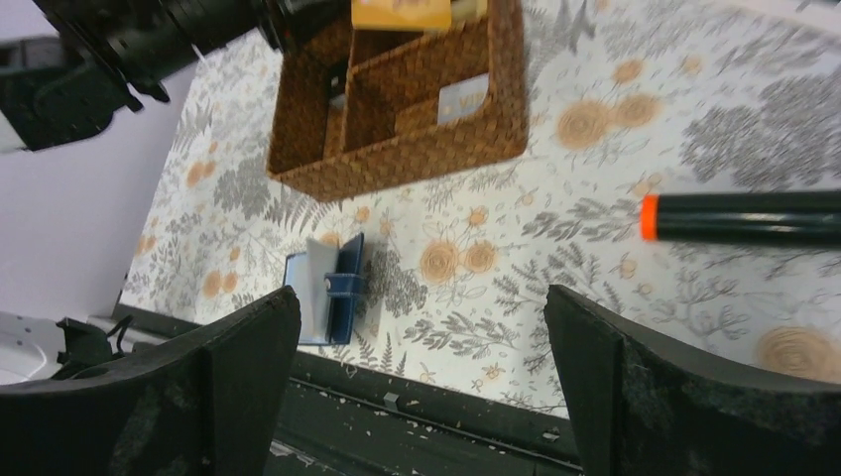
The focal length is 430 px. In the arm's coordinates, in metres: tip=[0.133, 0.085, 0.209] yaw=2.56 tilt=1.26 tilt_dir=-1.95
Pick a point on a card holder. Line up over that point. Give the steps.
Card holder: pixel (322, 275)
Spot straight below the gripper: (575, 344)
Offset right in the image ≈ -0.216 m
Offset up in the image ≈ 0.071 m
Image right, in the arm's axes = (cos(yaw), sin(yaw)) = (cos(2.56), sin(2.56)) = (-0.836, 0.549)
Image up, in the arm's axes = (-sin(yaw), cos(yaw)) = (-0.549, -0.836)
Move = offset right × image right + offset up × image up = -0.216 × (-0.836, 0.549) + 0.071 × (-0.549, -0.836) = (0.142, -0.178) m
New position = tip + move = (0.133, 0.085) + (0.142, -0.178) = (0.275, -0.093) m
Length of the move = √(0.142² + (-0.178)²) = 0.228 m
Lined up before the move (within 0.02 m)? 0.228 ≥ 0.02, so no
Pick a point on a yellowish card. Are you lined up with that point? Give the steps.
Yellowish card: pixel (416, 19)
Spot straight below the gripper: (575, 344)
Offset right in the image ≈ -0.092 m
Offset up in the image ≈ 0.291 m
Image right, in the arm's axes = (cos(yaw), sin(yaw)) = (cos(2.56), sin(2.56)) = (-0.836, 0.549)
Image up, in the arm's axes = (-sin(yaw), cos(yaw)) = (-0.549, -0.836)
Move = offset right × image right + offset up × image up = -0.092 × (-0.836, 0.549) + 0.291 × (-0.549, -0.836) = (-0.083, -0.294) m
New position = tip + move = (0.133, 0.085) + (-0.083, -0.294) = (0.050, -0.209) m
Length of the move = √((-0.083)² + (-0.294)²) = 0.305 m
Lined up (within 0.02 m)? 0.305 ≥ 0.02, so no
